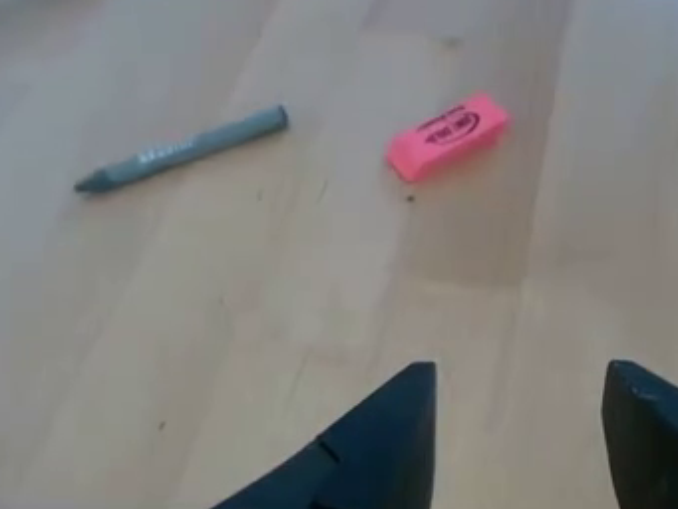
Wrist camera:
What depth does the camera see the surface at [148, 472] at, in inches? 8.4 inches.
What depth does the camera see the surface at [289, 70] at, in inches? 12.2 inches.
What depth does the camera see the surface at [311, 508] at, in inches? 2.5 inches.
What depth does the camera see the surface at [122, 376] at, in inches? 9.3 inches.
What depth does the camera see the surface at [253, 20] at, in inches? 13.2 inches.
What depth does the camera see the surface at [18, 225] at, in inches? 11.2 inches.
